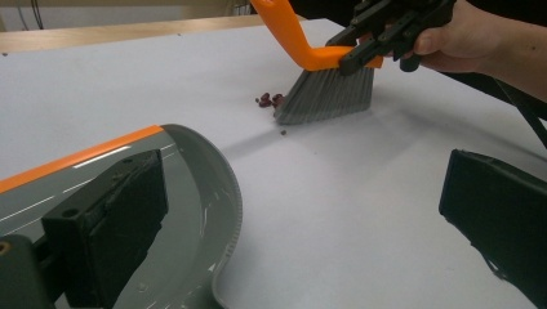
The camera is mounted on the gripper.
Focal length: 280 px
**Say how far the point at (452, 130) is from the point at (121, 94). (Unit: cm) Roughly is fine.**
40 centimetres

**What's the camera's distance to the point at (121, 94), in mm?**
274 millimetres

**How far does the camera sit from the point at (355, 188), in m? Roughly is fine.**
0.25 metres

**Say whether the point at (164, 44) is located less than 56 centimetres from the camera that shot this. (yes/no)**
yes

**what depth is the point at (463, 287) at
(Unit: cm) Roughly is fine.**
19 centimetres

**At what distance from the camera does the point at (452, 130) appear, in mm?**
375 millimetres

